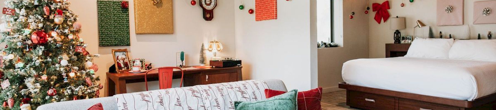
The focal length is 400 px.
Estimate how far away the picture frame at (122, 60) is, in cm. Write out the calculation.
Endpoints: (119, 49), (124, 71)
Physical size ≈ 29.5 cm
Size in the image = √((124 − 119)² + (71 − 49)²) = 23 px
Depth = focal length × physical size / size in the image = 400 × 29.5 / 23 = 513.0 cm
